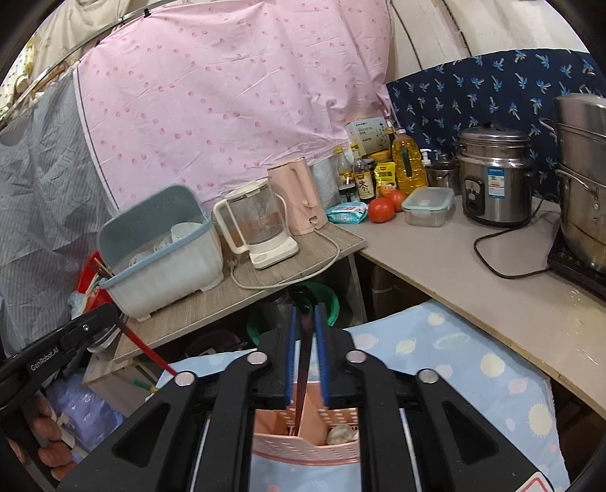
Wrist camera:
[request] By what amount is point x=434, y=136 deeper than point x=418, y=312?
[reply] It's 41.0 centimeters farther away.
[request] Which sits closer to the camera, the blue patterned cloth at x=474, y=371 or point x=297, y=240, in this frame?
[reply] The blue patterned cloth at x=474, y=371, by the look of it.
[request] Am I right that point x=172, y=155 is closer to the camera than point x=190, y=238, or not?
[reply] no
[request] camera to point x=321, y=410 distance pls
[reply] Around 23.9 centimeters.
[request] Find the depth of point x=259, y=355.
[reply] 7.7 centimeters or so.
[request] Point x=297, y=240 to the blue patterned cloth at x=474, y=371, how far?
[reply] Best guess: 61.0 centimeters.
